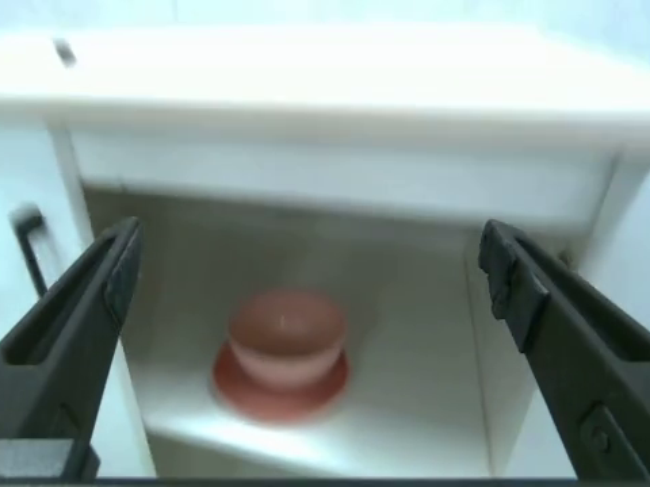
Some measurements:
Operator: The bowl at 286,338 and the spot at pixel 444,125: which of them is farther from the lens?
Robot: The bowl at 286,338
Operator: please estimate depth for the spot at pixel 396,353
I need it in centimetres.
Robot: 56.6 cm
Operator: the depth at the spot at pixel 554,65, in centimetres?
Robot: 37.9 cm
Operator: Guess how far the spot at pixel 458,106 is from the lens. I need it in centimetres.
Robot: 23.4 cm
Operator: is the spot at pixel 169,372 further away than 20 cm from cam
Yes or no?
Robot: Yes
